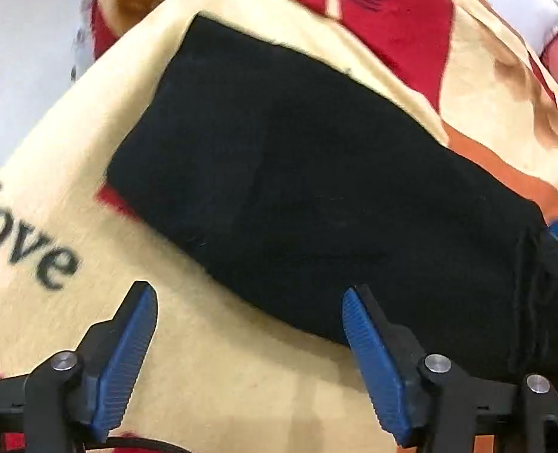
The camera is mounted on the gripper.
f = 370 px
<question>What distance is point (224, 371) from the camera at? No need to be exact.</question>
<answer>14 cm.</answer>
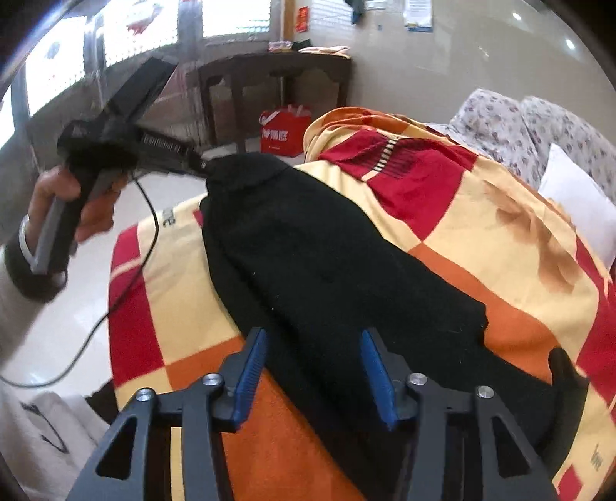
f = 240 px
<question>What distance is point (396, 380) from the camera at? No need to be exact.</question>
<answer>7 cm.</answer>
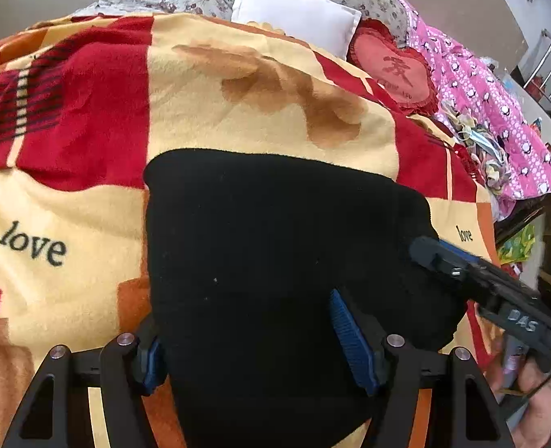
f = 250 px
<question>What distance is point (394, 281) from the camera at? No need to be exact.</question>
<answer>14 cm.</answer>
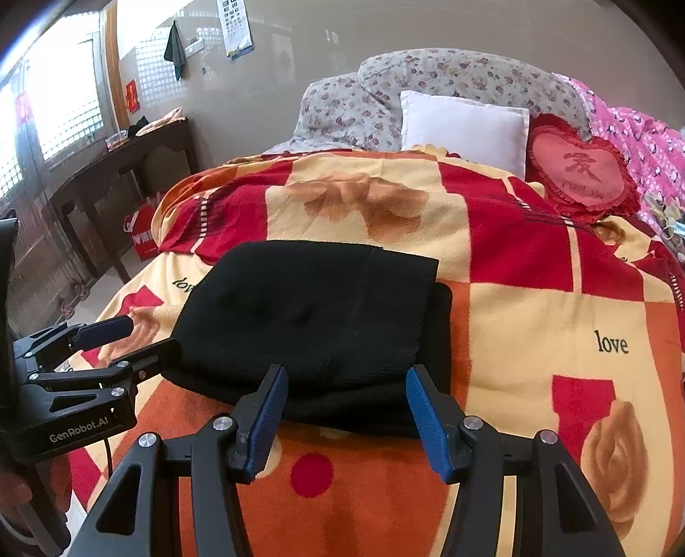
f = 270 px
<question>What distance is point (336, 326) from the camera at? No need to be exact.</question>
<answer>18 cm.</answer>
